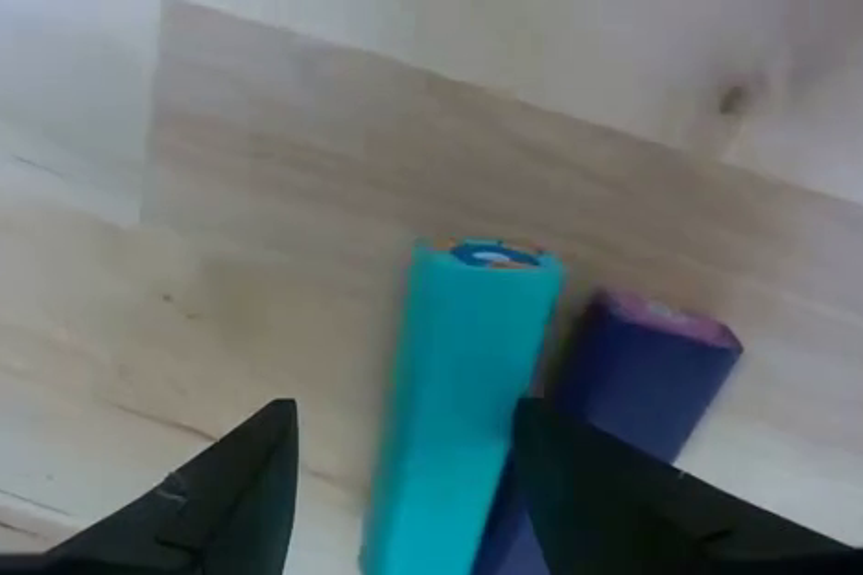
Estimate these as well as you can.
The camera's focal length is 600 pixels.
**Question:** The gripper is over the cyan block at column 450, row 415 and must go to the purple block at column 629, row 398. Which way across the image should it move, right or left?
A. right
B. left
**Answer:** A

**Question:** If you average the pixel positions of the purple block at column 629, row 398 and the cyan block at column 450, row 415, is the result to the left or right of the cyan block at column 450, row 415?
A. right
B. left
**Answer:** A

